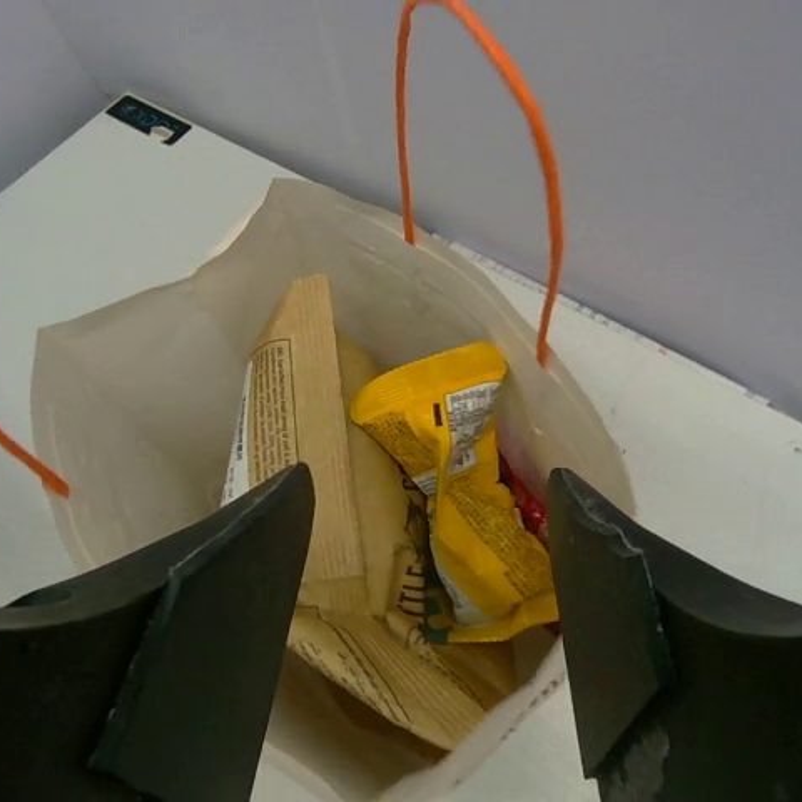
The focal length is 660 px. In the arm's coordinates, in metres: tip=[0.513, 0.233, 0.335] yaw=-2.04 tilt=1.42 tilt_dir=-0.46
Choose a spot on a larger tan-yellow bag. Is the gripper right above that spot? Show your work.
Larger tan-yellow bag: pixel (333, 513)
Spot straight below the gripper: (467, 615)
Gap right in the image ≈ -0.048 m
Gap up in the image ≈ 0.031 m
Image right, in the arm's axes = (cos(yaw), sin(yaw)) = (cos(-2.04), sin(-2.04)) = (-0.452, -0.892)
Image up, in the arm's axes = (-sin(yaw), cos(yaw)) = (0.892, -0.452)
Move = gap right × image right + gap up × image up = -0.048 × (-0.452, -0.892) + 0.031 × (0.892, -0.452) = (0.049, 0.029) m
New position = tip + move = (0.513, 0.233) + (0.049, 0.029) = (0.562, 0.262) m
Distance to move = √(0.049² + 0.029²) = 0.057 m
Lined up (within 0.02 m)? 0.057 ≥ 0.02, so no
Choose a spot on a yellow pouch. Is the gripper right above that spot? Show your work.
Yellow pouch: pixel (465, 485)
Spot straight below the gripper: (467, 615)
Gap right in the image ≈ 0.002 m
Gap up in the image ≈ 0.046 m
Image right, in the arm's axes = (cos(yaw), sin(yaw)) = (cos(-2.04), sin(-2.04)) = (-0.452, -0.892)
Image up, in the arm's axes = (-sin(yaw), cos(yaw)) = (0.892, -0.452)
Move = gap right × image right + gap up × image up = 0.002 × (-0.452, -0.892) + 0.046 × (0.892, -0.452) = (0.040, -0.023) m
New position = tip + move = (0.513, 0.233) + (0.040, -0.023) = (0.553, 0.210) m
Distance to move = √(0.040² + (-0.023)²) = 0.046 m
Lined up (within 0.02 m)? 0.046 ≥ 0.02, so no
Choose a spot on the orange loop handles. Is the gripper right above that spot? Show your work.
Orange loop handles: pixel (490, 101)
Spot straight below the gripper: (467, 615)
Gap right in the image ≈ 0.017 m
Gap up in the image ≈ 0.338 m
Image right, in the arm's axes = (cos(yaw), sin(yaw)) = (cos(-2.04), sin(-2.04)) = (-0.452, -0.892)
Image up, in the arm's axes = (-sin(yaw), cos(yaw)) = (0.892, -0.452)
Move = gap right × image right + gap up × image up = 0.017 × (-0.452, -0.892) + 0.338 × (0.892, -0.452) = (0.294, -0.168) m
New position = tip + move = (0.513, 0.233) + (0.294, -0.168) = (0.807, 0.065) m
Distance to move = √(0.294² + (-0.168)²) = 0.339 m
Lined up (within 0.02 m)? 0.339 ≥ 0.02, so no
